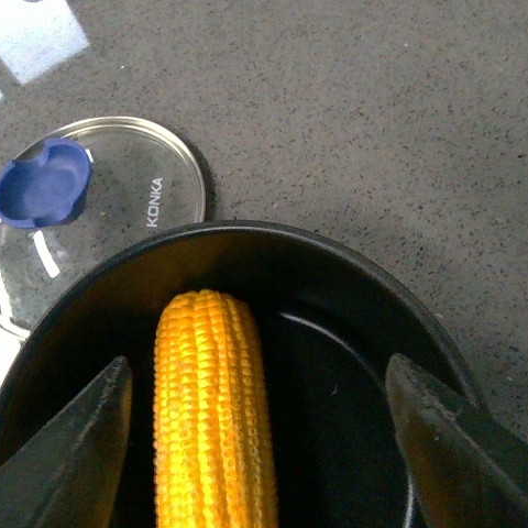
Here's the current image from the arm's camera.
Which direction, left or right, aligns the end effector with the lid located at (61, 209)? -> Pretty sure it's left.
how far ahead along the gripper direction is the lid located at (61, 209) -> 13.8 centimeters or so.
